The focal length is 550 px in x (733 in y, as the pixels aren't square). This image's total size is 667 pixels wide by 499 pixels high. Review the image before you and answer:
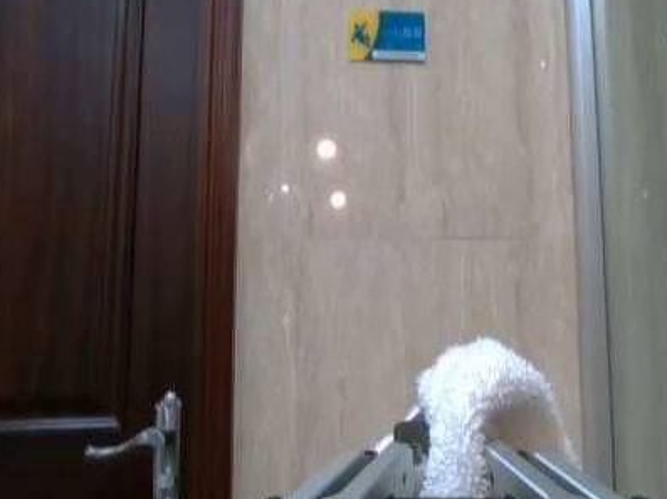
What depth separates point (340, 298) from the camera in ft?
2.60

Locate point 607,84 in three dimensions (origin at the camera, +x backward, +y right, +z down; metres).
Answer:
(-0.754, 0.400, -0.182)

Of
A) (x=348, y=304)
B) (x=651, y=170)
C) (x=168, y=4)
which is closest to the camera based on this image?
(x=651, y=170)

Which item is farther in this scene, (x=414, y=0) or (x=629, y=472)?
(x=414, y=0)

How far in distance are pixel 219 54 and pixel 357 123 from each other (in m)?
0.21

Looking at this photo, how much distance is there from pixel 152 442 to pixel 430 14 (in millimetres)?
641

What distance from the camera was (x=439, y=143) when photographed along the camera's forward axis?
81.3cm

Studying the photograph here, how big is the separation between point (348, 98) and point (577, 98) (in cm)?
34.8

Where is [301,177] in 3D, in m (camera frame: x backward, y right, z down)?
(-0.819, -0.042, -0.080)

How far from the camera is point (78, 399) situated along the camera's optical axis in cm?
89.2

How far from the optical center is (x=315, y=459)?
2.518 feet

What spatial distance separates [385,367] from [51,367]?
1.689ft

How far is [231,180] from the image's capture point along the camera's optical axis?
80.6 cm

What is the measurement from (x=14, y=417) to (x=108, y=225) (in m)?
0.25

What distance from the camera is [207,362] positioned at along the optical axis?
0.78 meters

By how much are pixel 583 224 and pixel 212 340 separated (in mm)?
542

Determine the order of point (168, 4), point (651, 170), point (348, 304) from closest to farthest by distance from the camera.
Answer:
1. point (651, 170)
2. point (348, 304)
3. point (168, 4)

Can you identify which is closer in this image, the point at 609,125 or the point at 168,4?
the point at 609,125

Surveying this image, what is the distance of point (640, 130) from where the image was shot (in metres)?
0.66

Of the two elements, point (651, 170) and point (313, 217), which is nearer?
point (651, 170)

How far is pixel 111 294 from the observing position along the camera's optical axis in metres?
0.91

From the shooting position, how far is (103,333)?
35.53 inches

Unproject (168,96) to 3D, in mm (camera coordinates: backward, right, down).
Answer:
(-943, -262, -188)
